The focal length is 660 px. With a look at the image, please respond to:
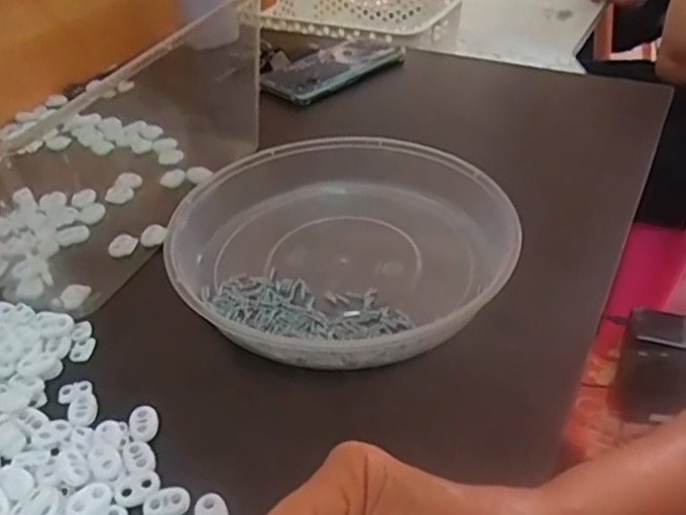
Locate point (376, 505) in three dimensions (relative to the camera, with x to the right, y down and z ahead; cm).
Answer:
(1.2, 8.5, 22.6)

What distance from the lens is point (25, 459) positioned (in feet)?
1.126

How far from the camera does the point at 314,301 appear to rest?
43.9 centimetres

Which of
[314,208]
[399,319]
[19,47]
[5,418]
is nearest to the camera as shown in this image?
[5,418]

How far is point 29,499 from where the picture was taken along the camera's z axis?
1.051 ft

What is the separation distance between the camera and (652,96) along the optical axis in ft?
2.266

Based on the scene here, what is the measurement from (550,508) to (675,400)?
1.848 ft

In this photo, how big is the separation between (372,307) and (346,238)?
0.078 m

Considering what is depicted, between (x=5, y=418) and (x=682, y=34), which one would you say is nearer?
(x=5, y=418)

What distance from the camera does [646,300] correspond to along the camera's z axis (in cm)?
112.1

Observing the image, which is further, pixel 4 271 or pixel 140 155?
pixel 140 155

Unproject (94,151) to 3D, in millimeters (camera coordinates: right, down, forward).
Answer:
(-237, -100, 624)

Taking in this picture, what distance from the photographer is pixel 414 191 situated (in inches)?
21.10

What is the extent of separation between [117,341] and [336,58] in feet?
1.495

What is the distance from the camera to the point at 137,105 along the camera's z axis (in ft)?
2.229

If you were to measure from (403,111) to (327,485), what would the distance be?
621 millimetres

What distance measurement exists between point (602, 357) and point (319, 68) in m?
0.490

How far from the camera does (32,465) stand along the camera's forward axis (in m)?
0.340

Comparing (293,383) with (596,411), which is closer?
(293,383)

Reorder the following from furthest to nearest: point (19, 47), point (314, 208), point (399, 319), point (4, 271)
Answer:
point (19, 47) → point (314, 208) → point (4, 271) → point (399, 319)

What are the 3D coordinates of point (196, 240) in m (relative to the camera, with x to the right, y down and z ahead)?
(-0.101, -0.011, 0.450)

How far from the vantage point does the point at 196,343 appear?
0.416m

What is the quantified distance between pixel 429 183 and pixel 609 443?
391 millimetres
